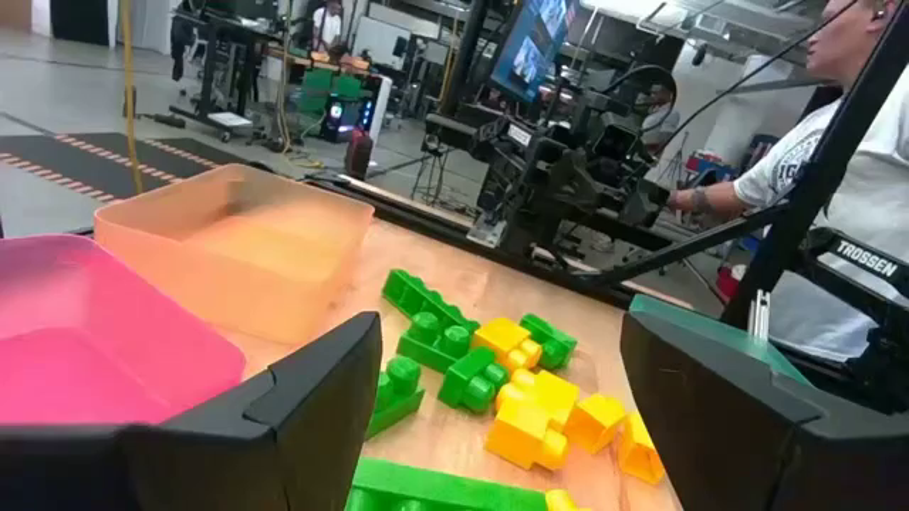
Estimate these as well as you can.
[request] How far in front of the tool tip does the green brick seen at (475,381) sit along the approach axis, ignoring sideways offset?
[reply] 22.3 cm.
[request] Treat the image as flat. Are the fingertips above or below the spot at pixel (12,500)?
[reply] Above.
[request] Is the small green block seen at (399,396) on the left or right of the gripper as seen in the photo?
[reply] Left.
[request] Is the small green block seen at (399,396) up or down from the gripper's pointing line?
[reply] Down.
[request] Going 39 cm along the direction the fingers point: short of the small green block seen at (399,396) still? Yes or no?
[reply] No.
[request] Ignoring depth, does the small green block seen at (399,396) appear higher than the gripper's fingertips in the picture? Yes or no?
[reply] No.
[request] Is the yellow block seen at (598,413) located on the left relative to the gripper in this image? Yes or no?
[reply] No.
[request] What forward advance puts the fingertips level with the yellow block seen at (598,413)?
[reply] 22.1 cm.
